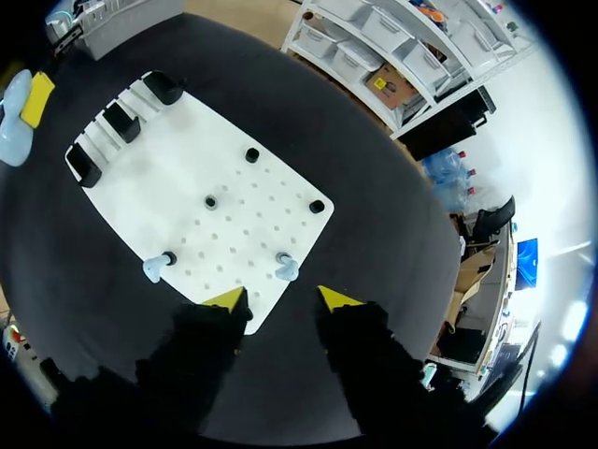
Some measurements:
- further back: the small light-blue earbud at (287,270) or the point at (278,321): the point at (278,321)
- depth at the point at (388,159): 10 in
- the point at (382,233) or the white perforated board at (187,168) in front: the white perforated board at (187,168)
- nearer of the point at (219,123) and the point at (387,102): the point at (219,123)
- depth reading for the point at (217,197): 7 in
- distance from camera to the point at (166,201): 6 in
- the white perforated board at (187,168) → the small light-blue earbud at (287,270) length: 5 in
